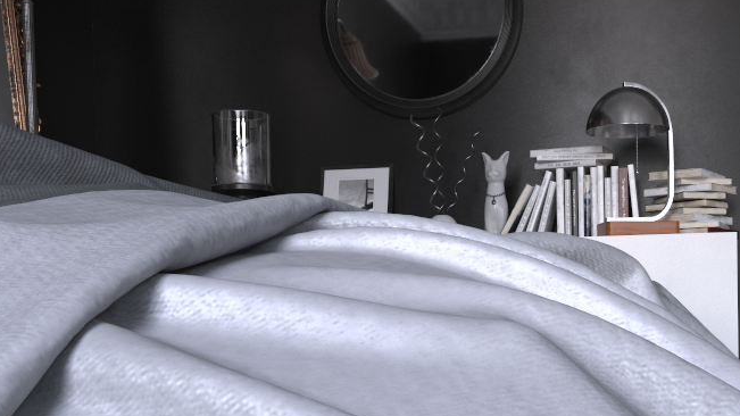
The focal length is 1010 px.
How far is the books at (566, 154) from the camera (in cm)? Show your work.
Edge pixels: (529, 155), (611, 152)
True size ≈ 34.1 cm
Size in the image = sqrt((611 - 529)^2 + (155 - 152)^2) = 82 px
Distance = focal length * true size / size in the image = 1010 * 34.1 / 82 = 420.0 cm
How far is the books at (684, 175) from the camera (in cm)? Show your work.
Edge pixels: (648, 175), (725, 176)
True size ≈ 31.0 cm
Size in the image = sqrt((725 - 648)^2 + (176 - 175)^2) = 77 px
Distance = focal length * true size / size in the image = 1010 * 31.0 / 77 = 406.6 cm
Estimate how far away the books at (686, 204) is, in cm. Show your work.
Edge pixels: (644, 206), (727, 203)
True size ≈ 34.0 cm
Size in the image = sqrt((727 - 644)^2 + (206 - 203)^2) = 83 px
Distance = focal length * true size / size in the image = 1010 * 34.0 / 83 = 413.7 cm
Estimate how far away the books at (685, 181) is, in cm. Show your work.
Edge pixels: (649, 180), (732, 180)
True size ≈ 33.9 cm
Size in the image = 732 - 649 = 83 px
Distance = focal length * true size / size in the image = 1010 * 33.9 / 83 = 412.5 cm
